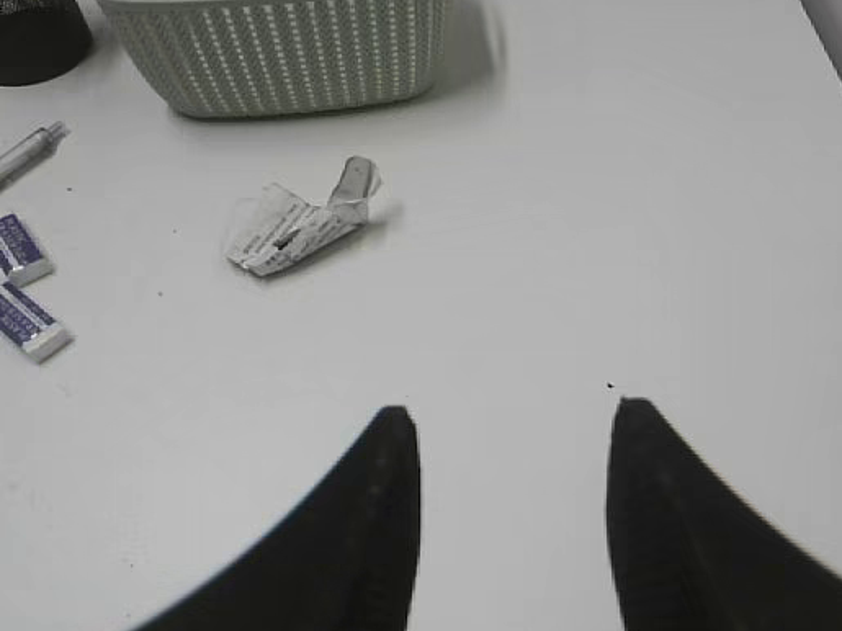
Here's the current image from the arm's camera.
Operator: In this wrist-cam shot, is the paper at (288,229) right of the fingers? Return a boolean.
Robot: False
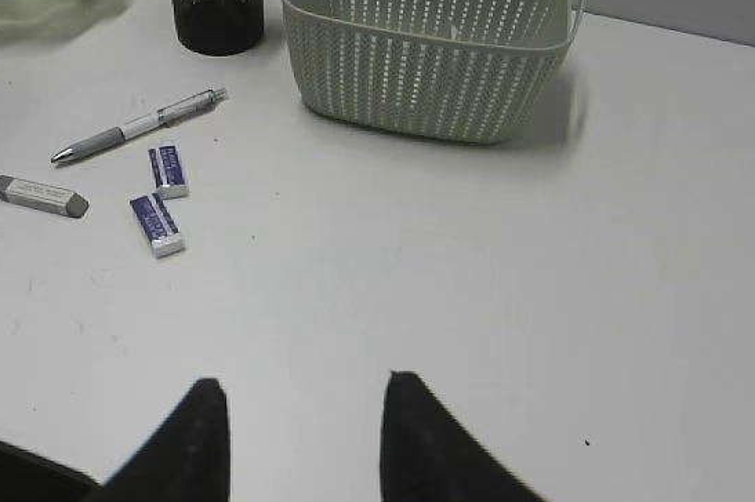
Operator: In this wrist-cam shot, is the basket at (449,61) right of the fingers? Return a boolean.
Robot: True
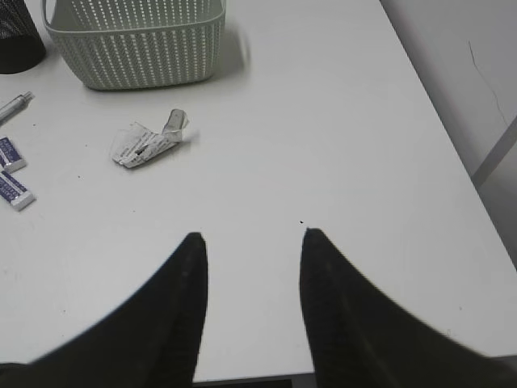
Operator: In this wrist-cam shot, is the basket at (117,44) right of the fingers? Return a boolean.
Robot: False
